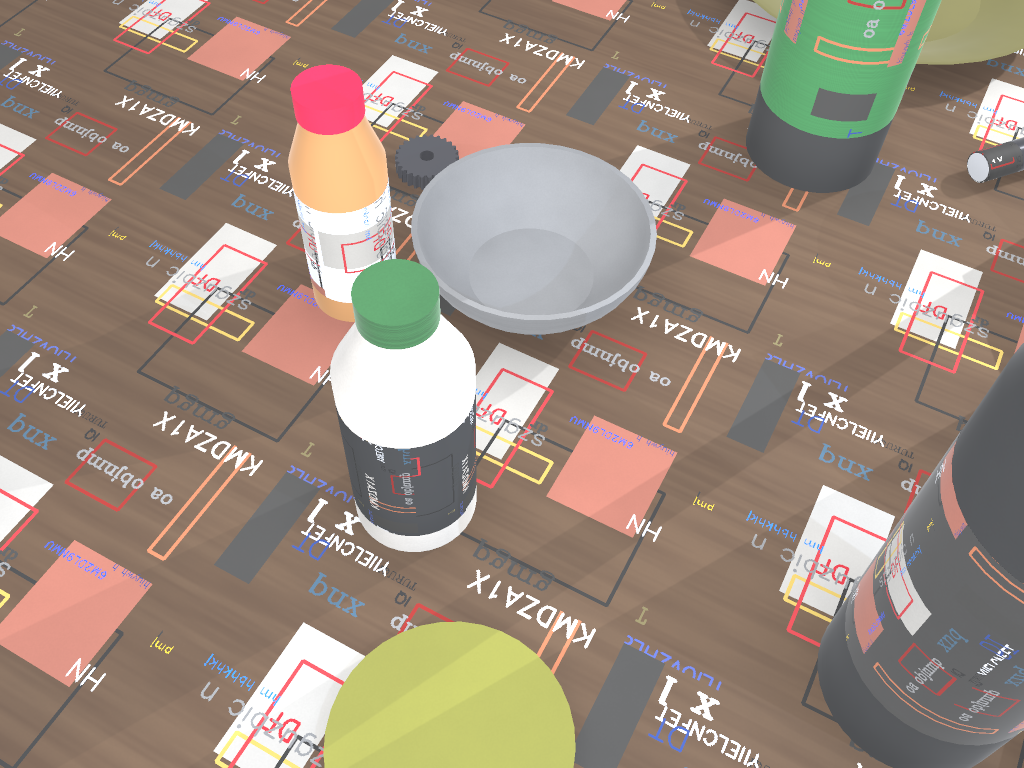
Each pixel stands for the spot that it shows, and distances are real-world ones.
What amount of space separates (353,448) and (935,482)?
0.207 m

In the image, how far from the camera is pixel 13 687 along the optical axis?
411 mm

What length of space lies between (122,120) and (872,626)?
0.497 m

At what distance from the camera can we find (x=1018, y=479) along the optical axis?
0.880 ft

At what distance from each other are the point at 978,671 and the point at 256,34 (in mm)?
556

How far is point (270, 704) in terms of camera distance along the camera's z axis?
0.410m

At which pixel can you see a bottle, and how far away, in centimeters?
(338, 185), 45.1 centimeters

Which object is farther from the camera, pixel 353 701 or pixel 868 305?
pixel 868 305

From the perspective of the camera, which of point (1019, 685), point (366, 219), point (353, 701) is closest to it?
point (1019, 685)

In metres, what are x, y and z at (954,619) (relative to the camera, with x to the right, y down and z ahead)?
(0.135, 0.072, 0.316)

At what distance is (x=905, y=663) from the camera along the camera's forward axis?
0.349 m

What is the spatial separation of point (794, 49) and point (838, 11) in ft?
0.116

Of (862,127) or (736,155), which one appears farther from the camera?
(736,155)

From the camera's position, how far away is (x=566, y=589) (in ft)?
1.449

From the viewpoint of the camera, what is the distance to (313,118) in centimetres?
42.9

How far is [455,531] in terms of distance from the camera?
0.450 meters

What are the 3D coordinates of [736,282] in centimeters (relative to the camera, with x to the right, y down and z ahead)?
(11.9, -5.4, 54.7)

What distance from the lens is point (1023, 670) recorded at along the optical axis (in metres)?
0.312
